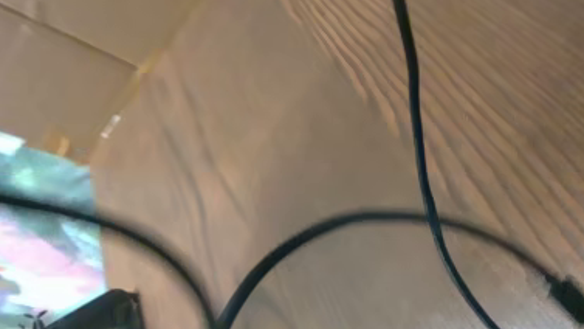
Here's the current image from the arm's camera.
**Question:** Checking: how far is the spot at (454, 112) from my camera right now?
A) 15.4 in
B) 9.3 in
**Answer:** A)

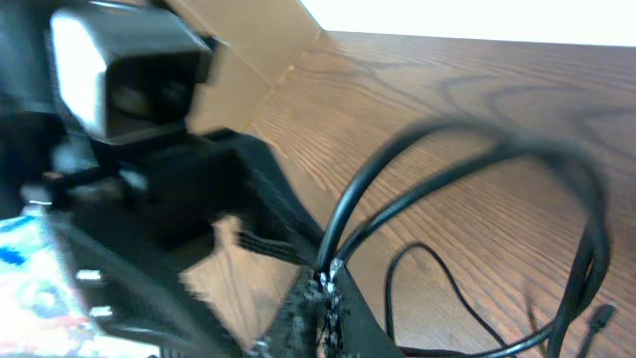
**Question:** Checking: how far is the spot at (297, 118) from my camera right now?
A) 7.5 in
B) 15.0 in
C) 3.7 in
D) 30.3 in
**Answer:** D)

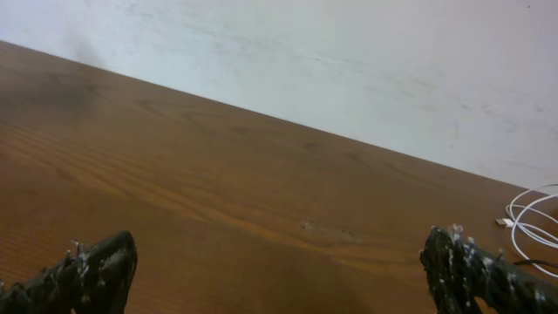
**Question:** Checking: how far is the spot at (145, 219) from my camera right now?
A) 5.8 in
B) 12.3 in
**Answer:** B)

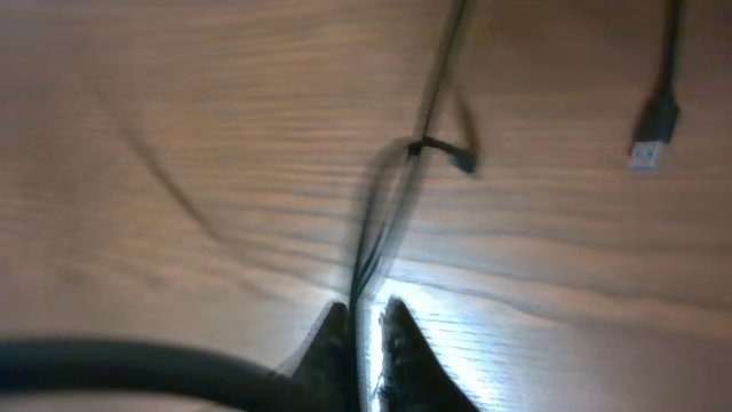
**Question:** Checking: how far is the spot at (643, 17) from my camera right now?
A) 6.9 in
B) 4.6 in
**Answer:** A)

